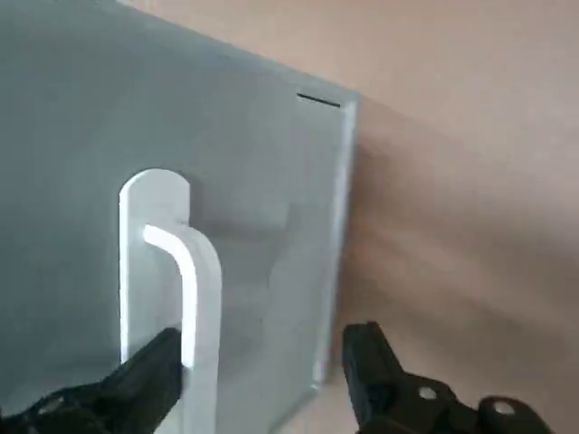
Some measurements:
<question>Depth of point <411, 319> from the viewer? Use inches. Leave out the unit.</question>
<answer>13.4</answer>
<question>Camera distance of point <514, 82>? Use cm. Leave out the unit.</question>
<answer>26.8</answer>
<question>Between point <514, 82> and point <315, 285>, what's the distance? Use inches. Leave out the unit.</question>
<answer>9.5</answer>
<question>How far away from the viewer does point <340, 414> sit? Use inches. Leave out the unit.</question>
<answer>15.8</answer>
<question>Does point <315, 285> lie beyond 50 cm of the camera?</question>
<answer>no</answer>
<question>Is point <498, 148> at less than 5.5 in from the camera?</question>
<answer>no</answer>
